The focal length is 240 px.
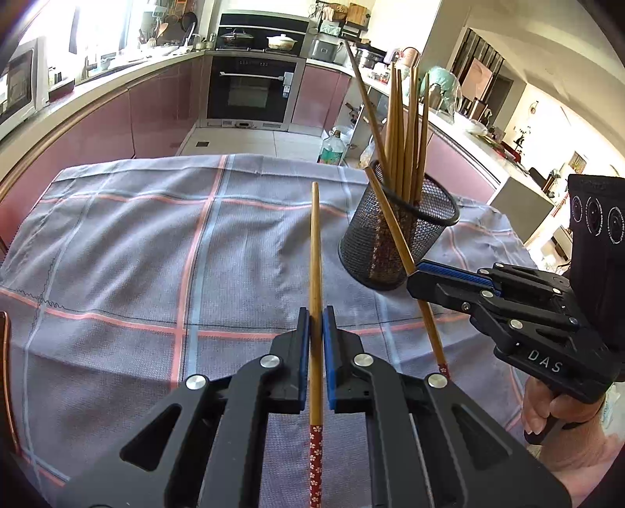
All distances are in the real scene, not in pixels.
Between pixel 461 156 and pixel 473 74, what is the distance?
3.091 m

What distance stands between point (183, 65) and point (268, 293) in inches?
67.15

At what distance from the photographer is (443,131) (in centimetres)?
76.8

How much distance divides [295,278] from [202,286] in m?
0.080

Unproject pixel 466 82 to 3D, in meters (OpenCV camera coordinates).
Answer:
(2.140, -2.389, 2.226)

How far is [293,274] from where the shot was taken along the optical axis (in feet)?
0.694

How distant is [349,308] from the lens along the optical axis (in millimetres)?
204

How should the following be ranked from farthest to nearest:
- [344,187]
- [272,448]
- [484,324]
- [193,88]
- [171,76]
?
[193,88], [171,76], [344,187], [272,448], [484,324]

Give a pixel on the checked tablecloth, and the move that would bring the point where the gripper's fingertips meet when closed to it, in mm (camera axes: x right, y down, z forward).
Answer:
(116, 242), offset (-190, -44, 43)

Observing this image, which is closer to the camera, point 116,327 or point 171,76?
point 116,327

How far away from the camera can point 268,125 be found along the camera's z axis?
206.4 cm

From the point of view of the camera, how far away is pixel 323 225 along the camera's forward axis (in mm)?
263

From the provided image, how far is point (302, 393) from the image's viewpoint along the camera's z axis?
70 millimetres

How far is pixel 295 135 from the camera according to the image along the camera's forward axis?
2143 millimetres

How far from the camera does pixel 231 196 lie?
0.255 meters

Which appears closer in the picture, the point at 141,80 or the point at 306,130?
the point at 141,80

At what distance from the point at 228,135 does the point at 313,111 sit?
0.837 m

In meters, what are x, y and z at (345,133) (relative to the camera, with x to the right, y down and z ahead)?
(0.246, -0.949, 1.738)
